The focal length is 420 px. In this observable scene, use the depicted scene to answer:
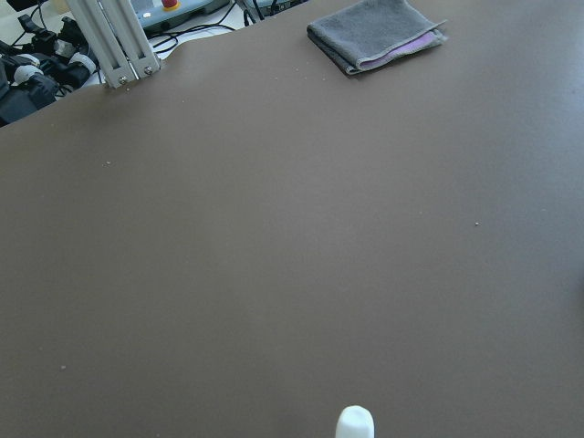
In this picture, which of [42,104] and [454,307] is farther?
[42,104]

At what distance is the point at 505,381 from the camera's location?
0.259 meters

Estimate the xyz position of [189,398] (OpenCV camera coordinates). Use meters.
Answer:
(-0.070, 0.122, 0.284)

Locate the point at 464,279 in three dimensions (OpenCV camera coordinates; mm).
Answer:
(124, 45, 304)

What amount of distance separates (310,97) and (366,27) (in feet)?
0.420

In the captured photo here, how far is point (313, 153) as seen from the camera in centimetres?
40.7

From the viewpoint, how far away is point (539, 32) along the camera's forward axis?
465mm

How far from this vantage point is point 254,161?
16.27 inches

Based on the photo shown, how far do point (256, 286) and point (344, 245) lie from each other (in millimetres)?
77

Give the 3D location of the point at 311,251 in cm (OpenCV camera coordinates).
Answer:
(1.5, 2.7, 33.9)

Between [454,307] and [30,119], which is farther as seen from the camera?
[30,119]

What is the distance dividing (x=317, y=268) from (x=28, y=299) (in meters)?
0.245

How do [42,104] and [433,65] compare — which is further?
[42,104]

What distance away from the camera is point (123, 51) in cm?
50.8

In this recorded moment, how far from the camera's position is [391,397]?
10.41 inches

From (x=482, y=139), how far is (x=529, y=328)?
18.0 centimetres

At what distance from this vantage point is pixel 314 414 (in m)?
0.266

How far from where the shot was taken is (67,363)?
0.314m

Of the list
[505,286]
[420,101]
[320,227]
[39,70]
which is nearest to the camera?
[505,286]

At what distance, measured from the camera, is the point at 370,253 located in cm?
33.0

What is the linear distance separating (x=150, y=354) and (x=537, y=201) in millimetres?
319

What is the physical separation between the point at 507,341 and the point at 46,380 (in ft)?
1.063

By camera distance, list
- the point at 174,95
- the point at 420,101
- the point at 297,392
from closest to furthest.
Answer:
the point at 297,392 < the point at 420,101 < the point at 174,95
